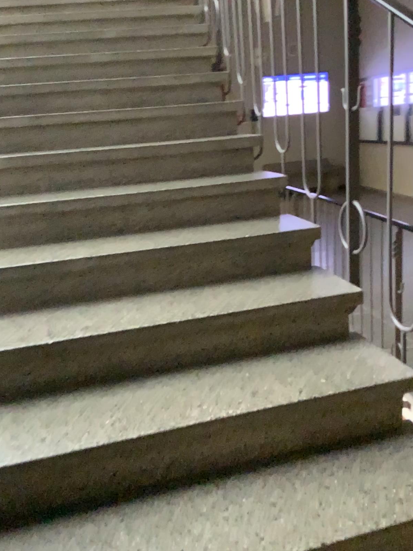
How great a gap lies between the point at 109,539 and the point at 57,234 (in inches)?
46.1

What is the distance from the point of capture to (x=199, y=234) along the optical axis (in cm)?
197

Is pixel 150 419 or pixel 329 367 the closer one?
pixel 150 419

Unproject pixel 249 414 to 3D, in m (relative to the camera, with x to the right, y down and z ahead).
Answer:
(0.11, 0.35, 1.39)

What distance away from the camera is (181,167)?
2.39m

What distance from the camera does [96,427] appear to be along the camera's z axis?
4.47 feet

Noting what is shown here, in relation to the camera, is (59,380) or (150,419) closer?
(150,419)

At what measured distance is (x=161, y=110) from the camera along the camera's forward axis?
2713mm

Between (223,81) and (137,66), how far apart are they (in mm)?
511

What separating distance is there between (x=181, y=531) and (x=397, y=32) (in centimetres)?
135

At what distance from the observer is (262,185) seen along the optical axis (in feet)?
7.27

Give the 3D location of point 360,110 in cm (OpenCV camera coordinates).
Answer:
(44, -47, 154)

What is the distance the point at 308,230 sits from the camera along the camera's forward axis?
200 cm

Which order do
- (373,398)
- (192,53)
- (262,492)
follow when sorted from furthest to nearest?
1. (192,53)
2. (373,398)
3. (262,492)

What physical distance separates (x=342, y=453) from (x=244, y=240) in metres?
0.79

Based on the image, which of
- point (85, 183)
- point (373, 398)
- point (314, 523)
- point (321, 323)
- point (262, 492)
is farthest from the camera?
point (85, 183)

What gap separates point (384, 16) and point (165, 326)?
3.45 feet

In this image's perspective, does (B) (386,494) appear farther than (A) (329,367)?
No

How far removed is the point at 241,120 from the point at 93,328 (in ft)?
5.06

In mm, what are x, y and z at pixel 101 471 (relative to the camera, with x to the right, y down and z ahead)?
(-254, 473, 1343)

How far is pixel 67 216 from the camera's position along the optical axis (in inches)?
81.4

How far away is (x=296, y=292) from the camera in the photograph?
5.77ft

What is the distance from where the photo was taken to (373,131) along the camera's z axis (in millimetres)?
1507
